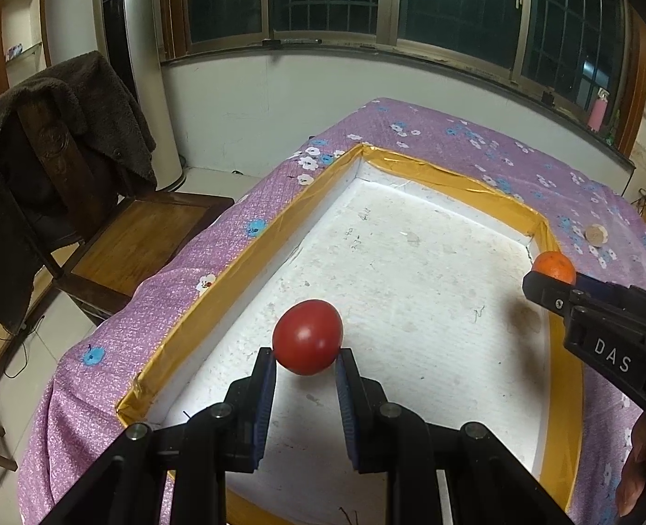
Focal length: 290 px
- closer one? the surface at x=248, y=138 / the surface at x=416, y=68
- The surface at x=416, y=68.
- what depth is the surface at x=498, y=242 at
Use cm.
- 24.8 cm.
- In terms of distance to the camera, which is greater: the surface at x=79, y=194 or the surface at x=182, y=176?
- The surface at x=182, y=176.
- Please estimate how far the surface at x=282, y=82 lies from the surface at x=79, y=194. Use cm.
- 108.4 cm.
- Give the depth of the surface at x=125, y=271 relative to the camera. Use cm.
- 54.4 cm.
